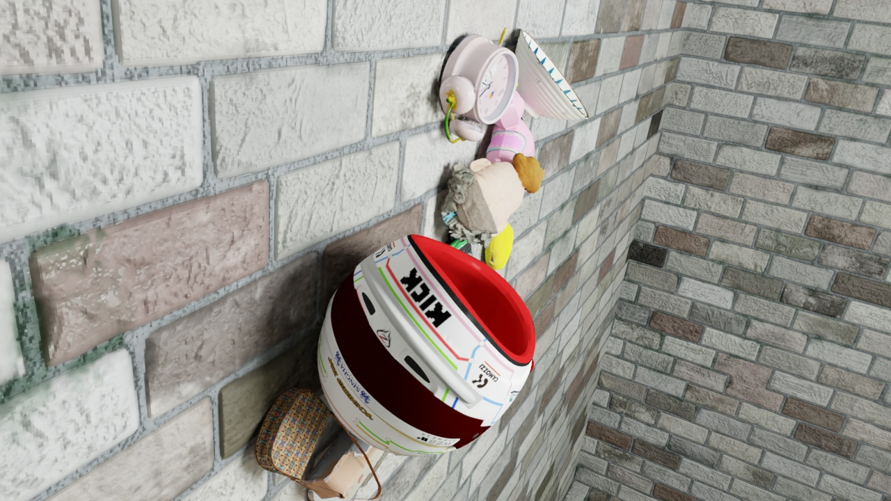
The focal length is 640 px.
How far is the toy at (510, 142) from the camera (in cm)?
101.0
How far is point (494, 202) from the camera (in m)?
0.916
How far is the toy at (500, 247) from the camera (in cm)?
118.3
